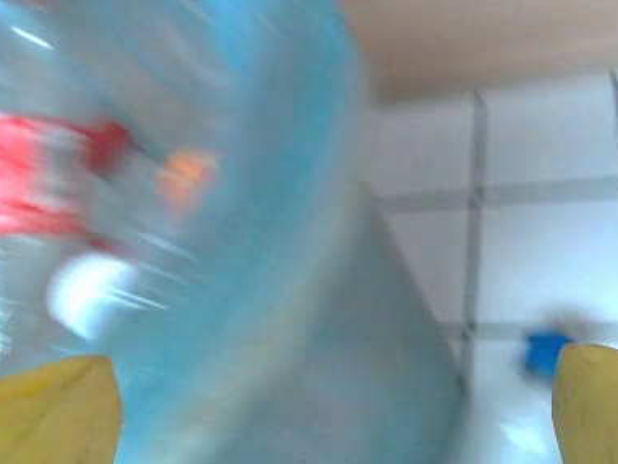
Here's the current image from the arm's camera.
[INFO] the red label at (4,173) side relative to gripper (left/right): Left.
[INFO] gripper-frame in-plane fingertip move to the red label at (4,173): 12.5 cm to the left, 4.7 cm down.
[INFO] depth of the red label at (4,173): 24.8 cm.
